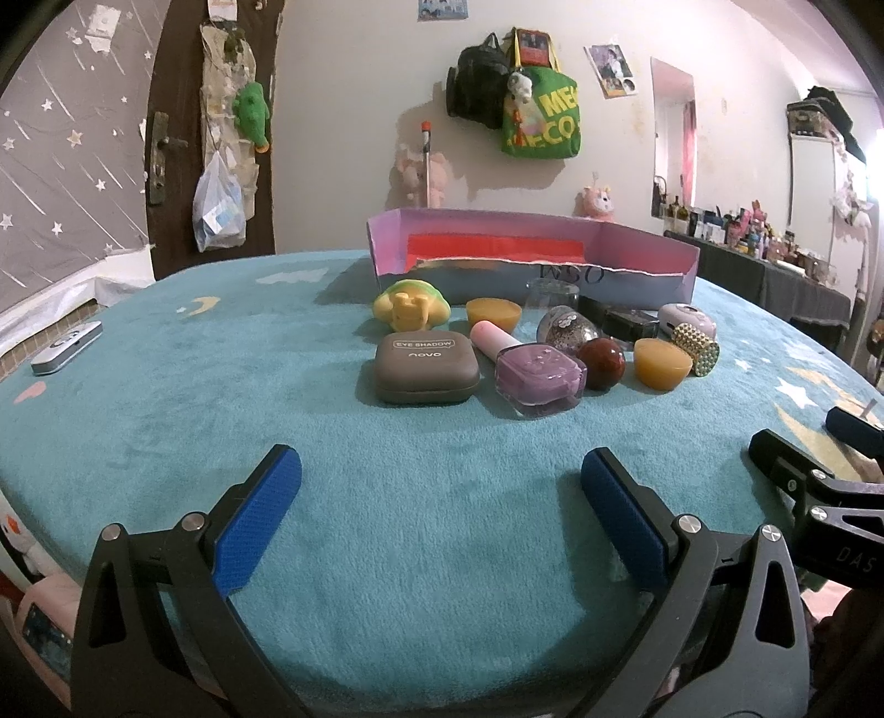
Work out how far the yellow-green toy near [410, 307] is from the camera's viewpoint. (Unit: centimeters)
Somewhere near 19.8 cm.
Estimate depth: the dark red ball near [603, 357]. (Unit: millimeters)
Depth: 154 mm.
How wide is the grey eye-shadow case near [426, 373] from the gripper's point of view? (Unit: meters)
Around 0.048 m across.
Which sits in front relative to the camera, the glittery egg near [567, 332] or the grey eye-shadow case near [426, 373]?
The grey eye-shadow case is nearer the lens.
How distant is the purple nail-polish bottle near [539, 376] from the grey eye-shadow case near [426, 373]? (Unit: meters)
About 0.049 m, straight-line.
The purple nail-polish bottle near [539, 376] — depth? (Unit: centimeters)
Maybe 14.1 cm.
